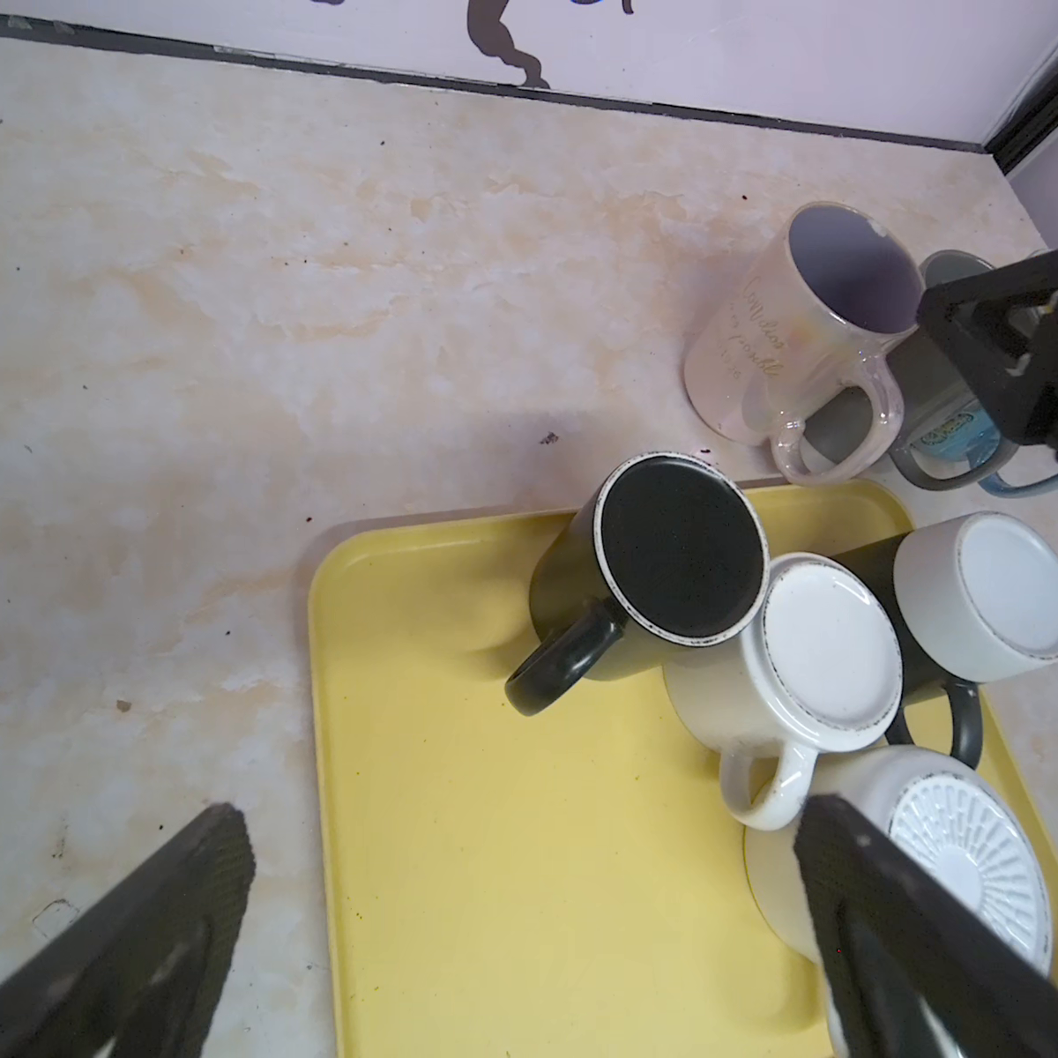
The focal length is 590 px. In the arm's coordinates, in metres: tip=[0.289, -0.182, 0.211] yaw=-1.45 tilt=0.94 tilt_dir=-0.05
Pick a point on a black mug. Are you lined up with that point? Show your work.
Black mug: at (649, 575)
Spot straight below the gripper: (419, 825)
Gap right in the image ≈ 0.078 m
Gap up in the image ≈ 0.084 m
Image right, in the arm's axes = (cos(yaw), sin(yaw)) = (cos(-1.45), sin(-1.45)) = (0.121, -0.993)
Image up, in the arm's axes = (-sin(yaw), cos(yaw)) = (0.993, 0.121)
Move = gap right × image right + gap up × image up = 0.078 × (0.121, -0.993) + 0.084 × (0.993, 0.121) = (0.093, -0.067) m
New position = tip + move = (0.289, -0.182) + (0.093, -0.067) = (0.382, -0.249) m
Length of the move = √(0.093² + (-0.067)²) = 0.115 m
Lined up (within 0.02 m)? 0.115 ≥ 0.02, so no
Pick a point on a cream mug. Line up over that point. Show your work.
Cream mug: at (796, 339)
Spot straight below the gripper: (419, 825)
Gap right in the image ≈ 0.177 m
Gap up in the image ≈ 0.215 m
Image right, in the arm's axes = (cos(yaw), sin(yaw)) = (cos(-1.45), sin(-1.45)) = (0.121, -0.993)
Image up, in the arm's axes = (-sin(yaw), cos(yaw)) = (0.993, 0.121)
Move = gap right × image right + gap up × image up = 0.177 × (0.121, -0.993) + 0.215 × (0.993, 0.121) = (0.235, -0.150) m
New position = tip + move = (0.289, -0.182) + (0.235, -0.150) = (0.524, -0.332) m
Length of the move = √(0.235² + (-0.150)²) = 0.279 m
Lined up before moving (within 0.02 m)? 0.279 ≥ 0.02, so no
